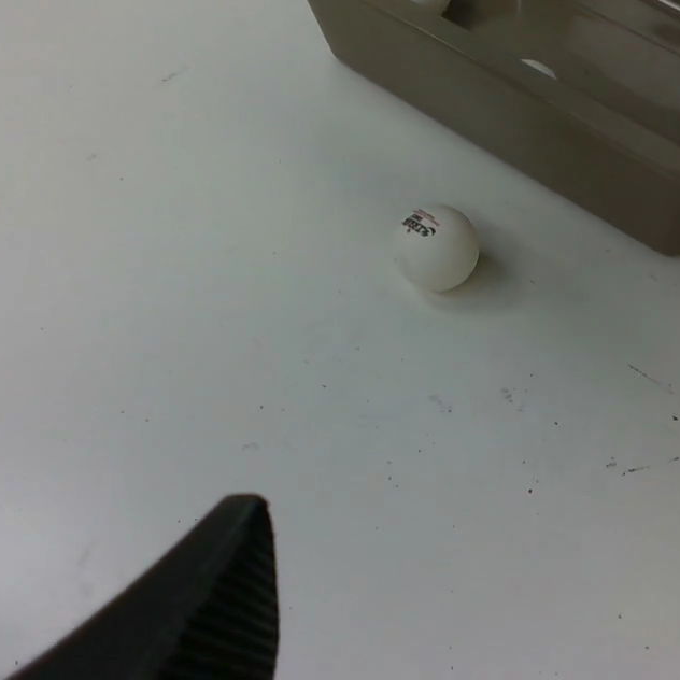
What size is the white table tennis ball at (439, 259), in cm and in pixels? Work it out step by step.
True size: about 3.8 cm
Opposite edges: (432, 207), (444, 290)
Size in the image = sqrt((444 - 432)^2 + (290 - 207)^2) = 84 px
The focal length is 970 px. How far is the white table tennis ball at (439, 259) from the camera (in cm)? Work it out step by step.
Depth = focal length * true size / size in the image = 970 * 3.8 / 84 = 43.9 cm
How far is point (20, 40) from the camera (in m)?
0.573
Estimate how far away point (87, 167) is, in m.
0.511
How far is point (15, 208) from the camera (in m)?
0.494
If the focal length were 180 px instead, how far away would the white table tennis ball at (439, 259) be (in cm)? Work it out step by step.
Depth = focal length * true size / size in the image = 180 * 3.8 / 84 = 8.1 cm
